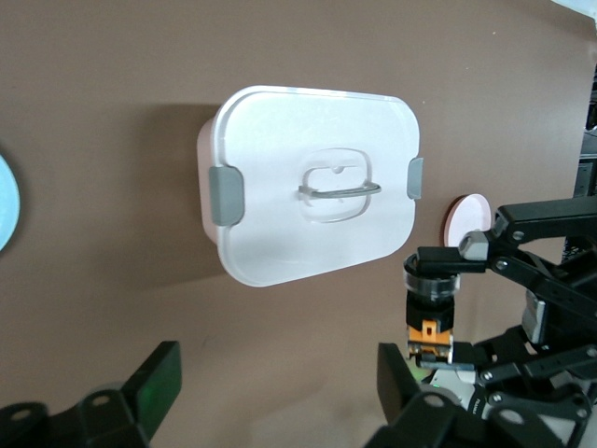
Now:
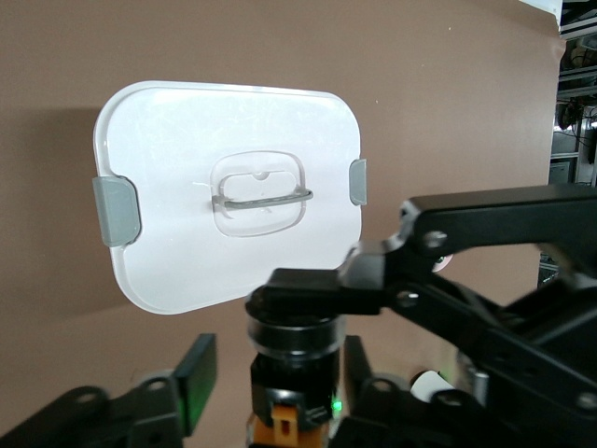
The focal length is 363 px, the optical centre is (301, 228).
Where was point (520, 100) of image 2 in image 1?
[555, 102]
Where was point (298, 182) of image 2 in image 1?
[366, 176]
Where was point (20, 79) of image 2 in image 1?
[134, 79]
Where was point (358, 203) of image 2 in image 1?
[413, 197]
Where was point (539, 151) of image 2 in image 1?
[569, 152]
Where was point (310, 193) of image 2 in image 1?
[378, 187]
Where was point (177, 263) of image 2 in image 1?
[269, 243]
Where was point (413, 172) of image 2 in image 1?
[451, 169]
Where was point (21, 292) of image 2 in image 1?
[125, 263]
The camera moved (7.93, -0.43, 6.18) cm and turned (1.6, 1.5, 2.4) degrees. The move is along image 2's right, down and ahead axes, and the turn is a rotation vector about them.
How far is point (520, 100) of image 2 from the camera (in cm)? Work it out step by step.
In image 1: (555, 102)
Lens distortion: small
Without the rotation = (555, 102) rotated by (-1.6, -1.5, -2.4) degrees = (534, 105)
Parallax in x = 534 - 520 = 14 px
Pixels from centre = 534 - 301 = 233 px
Depth = (focal length * move right - pixels from centre * move ahead) / parallax = (363 * 7.93 - 233 * 6.18) / 14 = (2878.59 - 1439.94) / 14 = 1438.65 / 14 = 102.8 cm
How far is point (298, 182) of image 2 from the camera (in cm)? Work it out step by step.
In image 1: (366, 176)
Lens distortion: small
Without the rotation = (366, 176) rotated by (-1.6, -1.5, -2.4) degrees = (354, 184)
Parallax in x = 354 - 298 = 56 px
Pixels from centre = 354 - 301 = 53 px
Depth = (focal length * move right - pixels from centre * move ahead) / parallax = (363 * 7.93 - 53 * 6.18) / 56 = (2878.59 - 327.54) / 56 = 2551.05 / 56 = 45.6 cm
